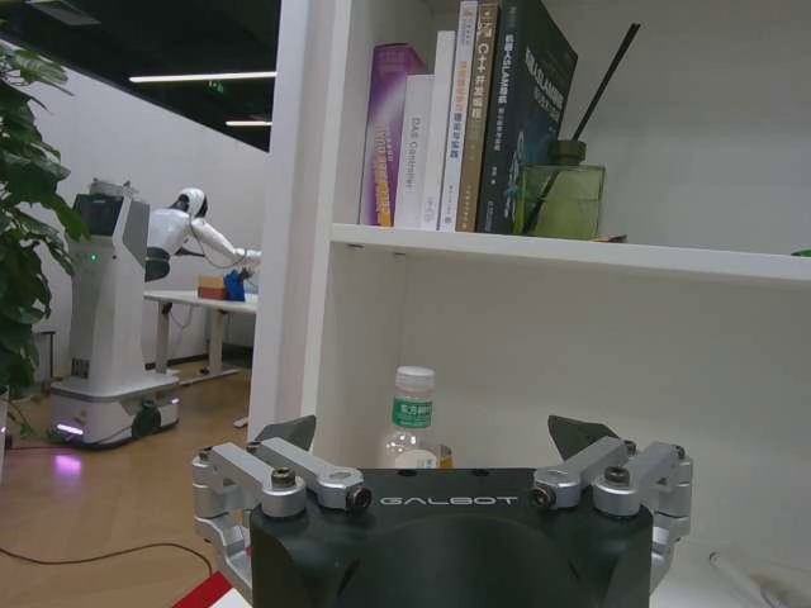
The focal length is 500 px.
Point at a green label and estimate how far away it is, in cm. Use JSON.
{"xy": [412, 414], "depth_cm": 49.4}
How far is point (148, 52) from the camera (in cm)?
634.1
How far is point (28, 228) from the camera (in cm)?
188.5
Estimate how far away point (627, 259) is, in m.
0.414
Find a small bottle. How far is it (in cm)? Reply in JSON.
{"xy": [407, 443], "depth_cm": 49.4}
